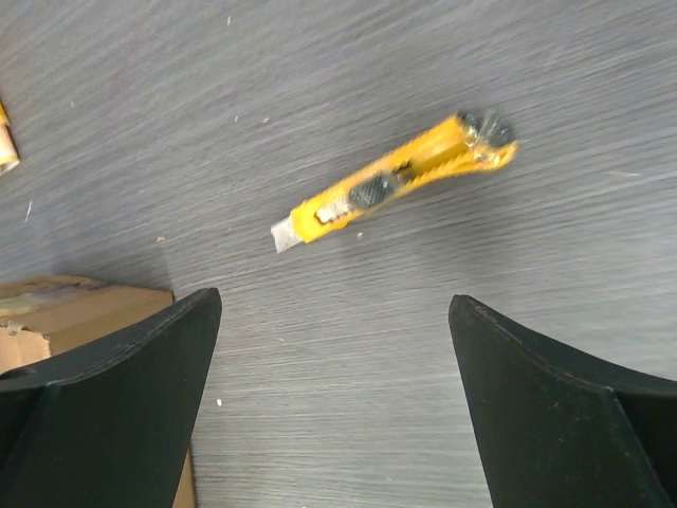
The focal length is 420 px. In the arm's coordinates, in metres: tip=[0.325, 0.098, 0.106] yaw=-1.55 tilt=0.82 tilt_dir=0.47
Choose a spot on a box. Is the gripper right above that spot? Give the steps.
Box: pixel (53, 314)
Going straight down, the gripper lands at: (405, 262)
Offset right in the image ≈ -0.188 m
Offset up in the image ≈ -0.034 m
Image right, in the arm's axes = (cos(yaw), sin(yaw)) = (cos(-1.55), sin(-1.55)) = (0.021, -1.000)
Image up, in the arm's axes = (-sin(yaw), cos(yaw)) = (1.000, 0.021)
Move = offset right × image right + offset up × image up = -0.188 × (0.021, -1.000) + (-0.034) × (1.000, 0.021) = (-0.038, 0.187) m
Target = tip + move = (0.325, 0.098) + (-0.038, 0.187) = (0.287, 0.285) m
Length of the move = √((-0.038)² + 0.187²) = 0.191 m
Lined up (within 0.02 m)? 0.191 ≥ 0.02, so no
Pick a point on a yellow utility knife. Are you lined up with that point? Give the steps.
Yellow utility knife: pixel (473, 142)
Going straight down, the gripper lands at: (405, 262)
Offset right in the image ≈ 0.035 m
Offset up in the image ≈ 0.063 m
Image right, in the arm's axes = (cos(yaw), sin(yaw)) = (cos(-1.55), sin(-1.55)) = (0.021, -1.000)
Image up, in the arm's axes = (-sin(yaw), cos(yaw)) = (1.000, 0.021)
Move = offset right × image right + offset up × image up = 0.035 × (0.021, -1.000) + 0.063 × (1.000, 0.021) = (0.064, -0.034) m
Target = tip + move = (0.325, 0.098) + (0.064, -0.034) = (0.389, 0.064) m
Length of the move = √(0.064² + (-0.034)²) = 0.072 m
Lined up (within 0.02 m)? 0.072 ≥ 0.02, so no
